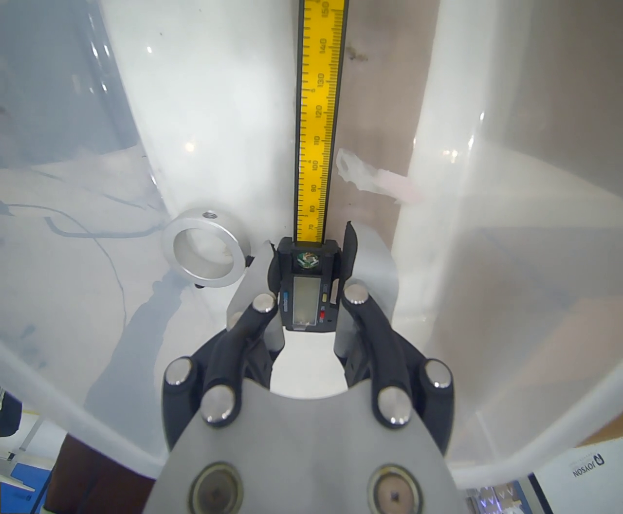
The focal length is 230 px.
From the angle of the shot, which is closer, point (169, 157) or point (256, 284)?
point (256, 284)

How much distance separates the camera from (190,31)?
0.297 feet

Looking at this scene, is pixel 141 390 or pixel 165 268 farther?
pixel 165 268

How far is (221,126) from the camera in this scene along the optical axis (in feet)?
0.365

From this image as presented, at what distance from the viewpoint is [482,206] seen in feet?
0.378

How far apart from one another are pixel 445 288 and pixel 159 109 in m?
0.193

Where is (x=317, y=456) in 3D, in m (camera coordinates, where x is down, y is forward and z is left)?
(0.046, 0.049, -0.002)

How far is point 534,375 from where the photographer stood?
8.5cm

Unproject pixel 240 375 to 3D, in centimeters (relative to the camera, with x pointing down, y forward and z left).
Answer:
(3.6, 6.5, 2.0)

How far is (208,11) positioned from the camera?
0.087m

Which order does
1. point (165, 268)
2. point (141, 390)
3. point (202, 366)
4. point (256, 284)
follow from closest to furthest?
1. point (202, 366)
2. point (256, 284)
3. point (141, 390)
4. point (165, 268)

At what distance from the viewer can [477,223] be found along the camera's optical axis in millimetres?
120

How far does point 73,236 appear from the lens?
9.1 centimetres

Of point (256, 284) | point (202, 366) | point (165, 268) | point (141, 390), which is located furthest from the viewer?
point (165, 268)

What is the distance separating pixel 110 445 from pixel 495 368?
18.6 cm

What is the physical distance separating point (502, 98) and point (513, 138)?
1.9 cm

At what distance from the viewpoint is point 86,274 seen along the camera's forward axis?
0.096 metres

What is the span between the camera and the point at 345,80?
9.9 centimetres

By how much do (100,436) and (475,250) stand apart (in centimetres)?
20.2

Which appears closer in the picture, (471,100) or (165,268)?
(471,100)

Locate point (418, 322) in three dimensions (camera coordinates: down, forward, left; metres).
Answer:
(0.059, 0.181, -0.085)

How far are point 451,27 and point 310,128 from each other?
7.1cm

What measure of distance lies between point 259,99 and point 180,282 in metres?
0.123
